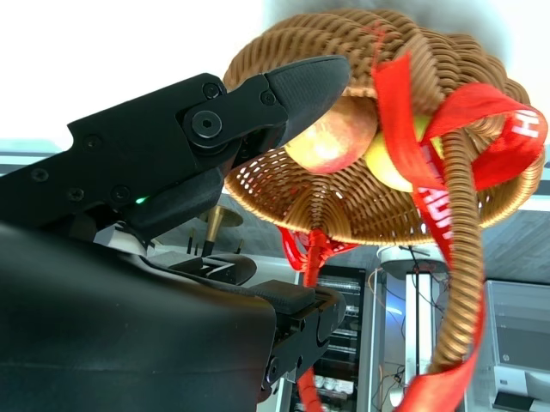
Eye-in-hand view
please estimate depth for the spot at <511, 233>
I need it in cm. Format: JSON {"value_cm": 208.6}
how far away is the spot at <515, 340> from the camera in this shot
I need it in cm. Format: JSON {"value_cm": 255.1}
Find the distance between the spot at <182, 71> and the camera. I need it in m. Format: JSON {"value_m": 0.245}
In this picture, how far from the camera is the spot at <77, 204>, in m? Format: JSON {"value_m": 0.069}
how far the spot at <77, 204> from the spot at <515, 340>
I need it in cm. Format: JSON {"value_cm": 325.8}
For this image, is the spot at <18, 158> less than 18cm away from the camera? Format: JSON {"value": false}
